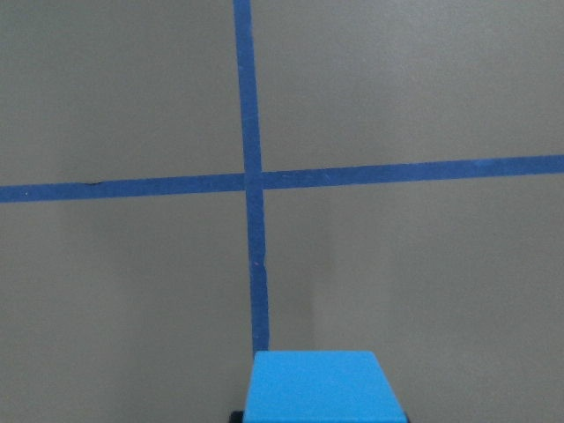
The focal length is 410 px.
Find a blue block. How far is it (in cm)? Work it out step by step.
Location: (298, 387)
Edges: (249, 387), (389, 387)
Span in pixels = 389 − 249 = 140 px
Actual span ≈ 4.6 cm
Depth = focal length × actual span / span in pixels = 410 × 4.6 / 140 = 13.5 cm
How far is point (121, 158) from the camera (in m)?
0.240
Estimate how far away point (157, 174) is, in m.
0.238
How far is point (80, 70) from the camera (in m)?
0.242
